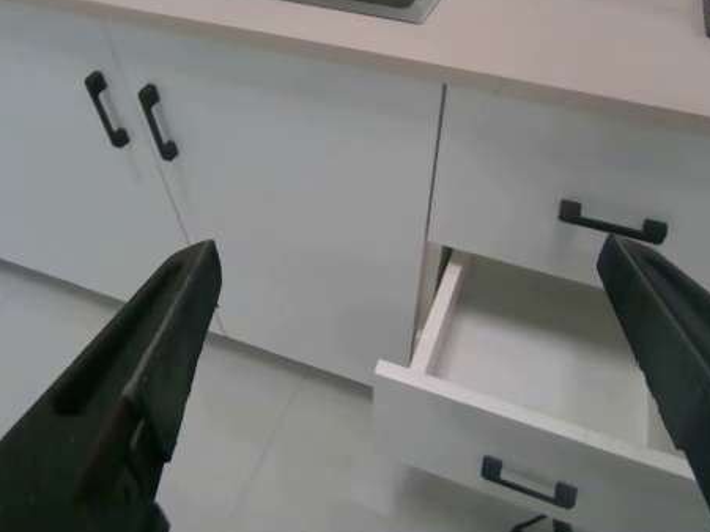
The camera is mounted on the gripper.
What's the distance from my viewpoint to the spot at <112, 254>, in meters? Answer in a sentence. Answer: Seen from the camera, the spot at <112, 254> lies at a depth of 0.913m.
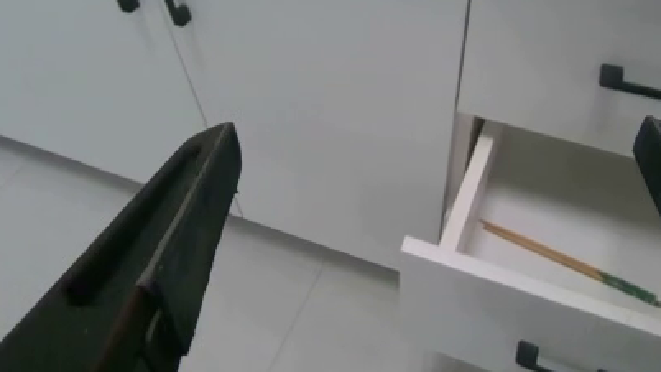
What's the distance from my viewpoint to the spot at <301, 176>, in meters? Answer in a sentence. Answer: Seen from the camera, the spot at <301, 176> lies at a depth of 0.831m.
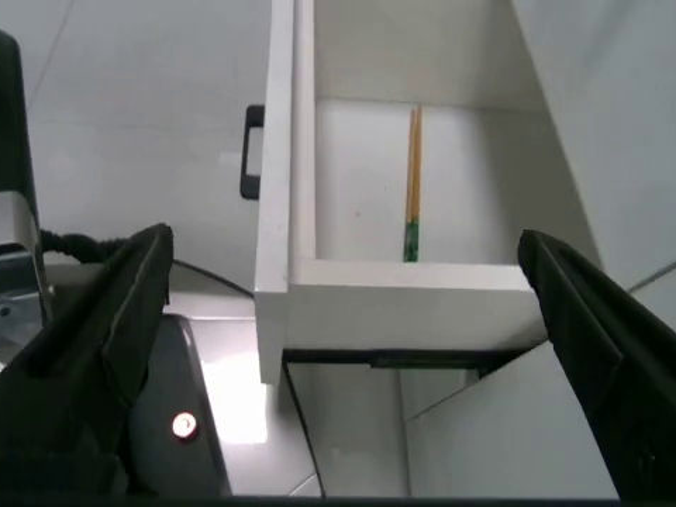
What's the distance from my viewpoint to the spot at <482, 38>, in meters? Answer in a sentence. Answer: Seen from the camera, the spot at <482, 38> lies at a depth of 0.482m.
